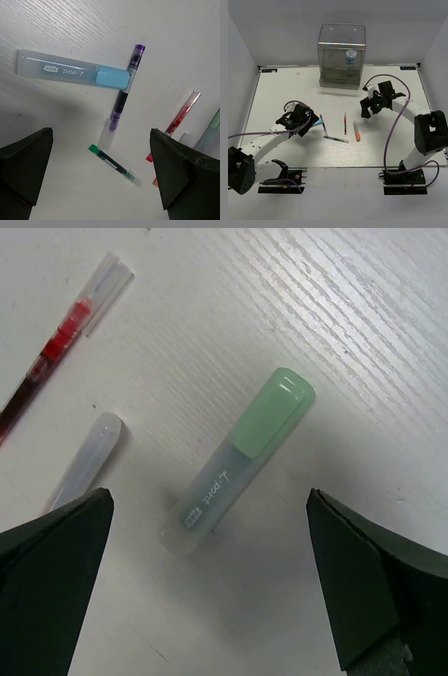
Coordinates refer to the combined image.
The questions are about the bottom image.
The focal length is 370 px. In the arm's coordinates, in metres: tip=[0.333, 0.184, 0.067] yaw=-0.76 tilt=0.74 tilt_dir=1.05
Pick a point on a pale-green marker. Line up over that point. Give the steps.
Pale-green marker: pixel (239, 456)
Where the gripper would land: (230, 474)
Offset right in the picture ~ 0.005 m
Offset up in the picture ~ 0.010 m
Picture right, in the arm's axes = (cos(yaw), sin(yaw)) = (cos(-0.76), sin(-0.76)) = (0.725, -0.689)
Picture up, in the arm's axes = (-sin(yaw), cos(yaw)) = (0.689, 0.725)
Move = offset right * picture right + offset up * picture up = 0.005 * (0.725, -0.689) + 0.010 * (0.689, 0.725) = (0.011, 0.004) m
Goal = tip + move = (0.333, 0.184) + (0.011, 0.004) = (0.344, 0.188) m
Length of the move = sqrt(0.011**2 + 0.004**2) = 0.012 m
Lined up before moving (within 0.02 m)? 0.012 < 0.02, so yes
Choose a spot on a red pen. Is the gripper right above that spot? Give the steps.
Red pen: pixel (47, 354)
Where the gripper would land: (230, 474)
Offset right in the picture ~ -0.104 m
Offset up in the picture ~ 0.063 m
Picture right, in the arm's axes = (cos(yaw), sin(yaw)) = (cos(-0.76), sin(-0.76)) = (0.725, -0.689)
Picture up, in the arm's axes = (-sin(yaw), cos(yaw)) = (0.689, 0.725)
Move = offset right * picture right + offset up * picture up = -0.104 * (0.725, -0.689) + 0.063 * (0.689, 0.725) = (-0.032, 0.117) m
Goal = tip + move = (0.333, 0.184) + (-0.032, 0.117) = (0.301, 0.301) m
Length of the move = sqrt((-0.032)**2 + 0.117**2) = 0.121 m
Lined up (within 0.02 m)? 0.121 >= 0.02, so no
